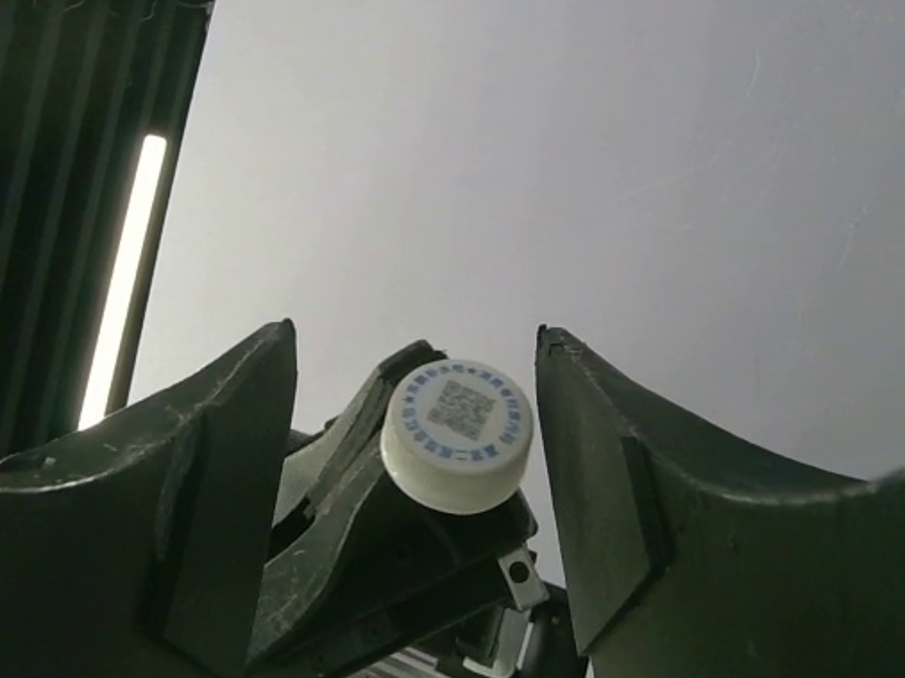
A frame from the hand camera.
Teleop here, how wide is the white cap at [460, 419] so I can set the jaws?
2.7 cm
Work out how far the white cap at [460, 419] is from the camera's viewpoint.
13.1 cm
